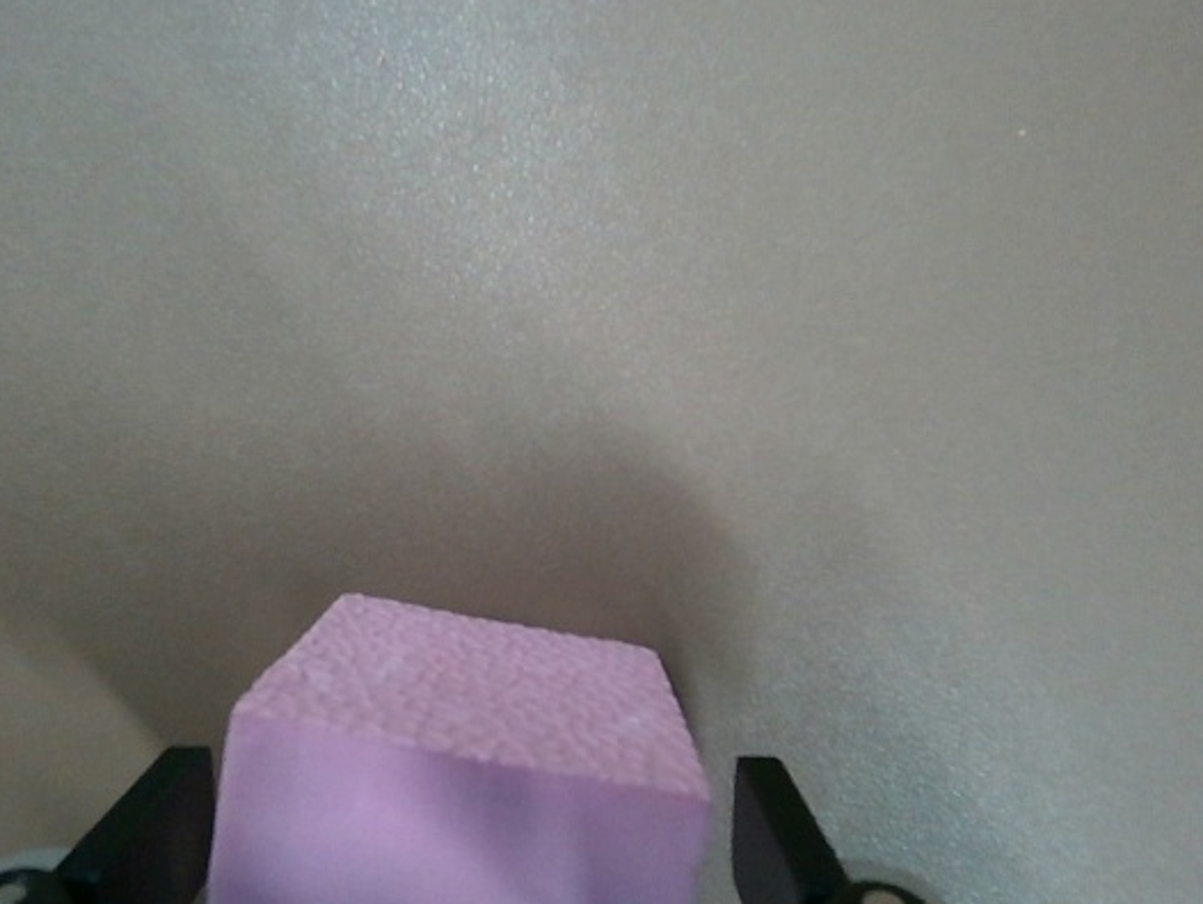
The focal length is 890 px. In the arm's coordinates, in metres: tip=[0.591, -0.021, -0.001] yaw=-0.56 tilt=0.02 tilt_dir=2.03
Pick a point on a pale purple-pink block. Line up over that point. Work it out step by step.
Pale purple-pink block: at (465, 799)
Where the gripper would land: (475, 800)
Error right in the image ≈ 0.003 m
Error up in the image ≈ 0.027 m
Image right, in the arm's axes = (cos(yaw), sin(yaw)) = (cos(-0.56), sin(-0.56)) = (0.847, -0.531)
Image up, in the arm's axes = (-sin(yaw), cos(yaw)) = (0.531, 0.847)
Move = error right * image right + error up * image up = 0.003 * (0.847, -0.531) + 0.027 * (0.531, 0.847) = (0.017, 0.021) m
New position = tip + move = (0.591, -0.021) + (0.017, 0.021) = (0.608, 0.000) m
Distance to move = sqrt(0.017^2 + 0.021^2) = 0.027 m
Lined up to begin with (within 0.02 m)? 0.027 >= 0.02, so no
